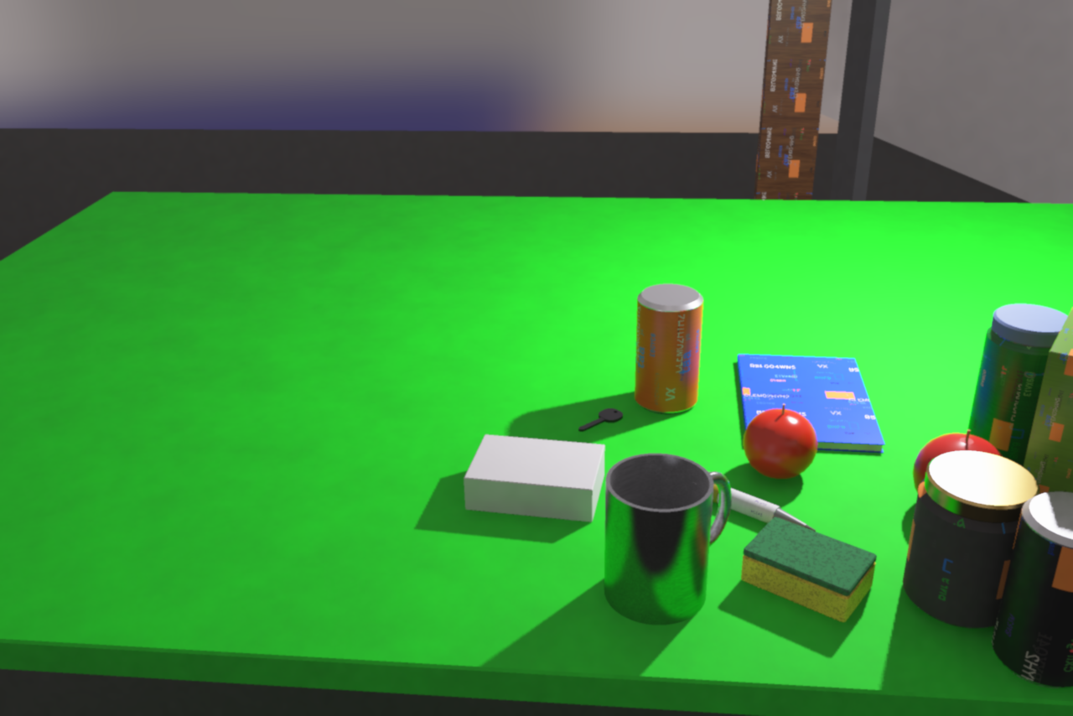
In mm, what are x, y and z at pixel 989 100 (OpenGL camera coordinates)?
(1884, 1072, -4233)

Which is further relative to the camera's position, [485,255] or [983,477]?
[485,255]

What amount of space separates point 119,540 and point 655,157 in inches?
164.78

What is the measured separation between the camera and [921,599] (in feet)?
2.500

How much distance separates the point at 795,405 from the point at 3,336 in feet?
3.128

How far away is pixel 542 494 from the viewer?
0.880m

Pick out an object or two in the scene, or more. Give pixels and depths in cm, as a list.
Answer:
- marker (757, 508): 87.4 cm
- box (536, 478): 88.6 cm

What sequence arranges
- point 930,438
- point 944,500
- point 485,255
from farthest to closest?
point 485,255
point 930,438
point 944,500

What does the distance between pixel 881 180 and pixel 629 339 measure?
353.5 cm

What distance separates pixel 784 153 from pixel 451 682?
1984 millimetres

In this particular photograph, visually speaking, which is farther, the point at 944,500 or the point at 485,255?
the point at 485,255

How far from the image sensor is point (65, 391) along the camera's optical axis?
112.3 cm

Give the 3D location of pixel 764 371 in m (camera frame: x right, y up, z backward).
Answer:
(0.250, -0.015, -1.115)

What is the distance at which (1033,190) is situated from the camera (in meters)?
4.052

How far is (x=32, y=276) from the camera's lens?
144.7 cm

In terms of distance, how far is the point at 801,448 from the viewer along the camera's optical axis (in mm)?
907

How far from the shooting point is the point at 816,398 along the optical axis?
1057mm

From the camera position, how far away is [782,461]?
908 mm
